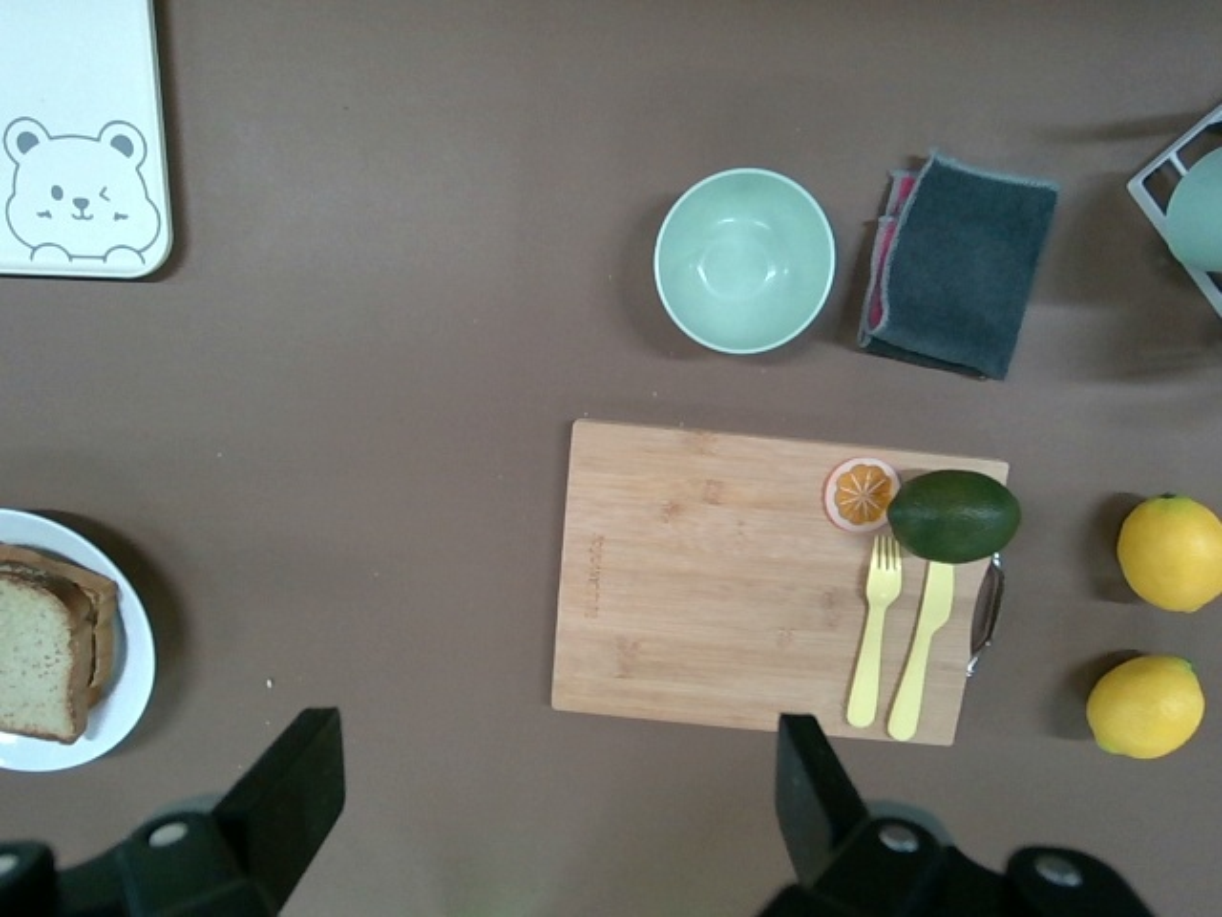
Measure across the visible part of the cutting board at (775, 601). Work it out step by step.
Physical span ≈ 23.4 cm
Endpoints: (764, 728), (790, 441)
Span in pixels = sqrt((790 - 764)^2 + (728 - 441)^2) = 288 px
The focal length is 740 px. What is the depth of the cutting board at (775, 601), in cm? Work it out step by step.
Depth = focal length * physical span / span in pixels = 740 * 23.4 / 288 = 60.1 cm
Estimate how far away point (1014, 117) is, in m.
0.515
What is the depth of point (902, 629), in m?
0.572
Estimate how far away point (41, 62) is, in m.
0.527
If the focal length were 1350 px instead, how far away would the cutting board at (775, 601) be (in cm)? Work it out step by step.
Depth = focal length * physical span / span in pixels = 1350 * 23.4 / 288 = 109.7 cm
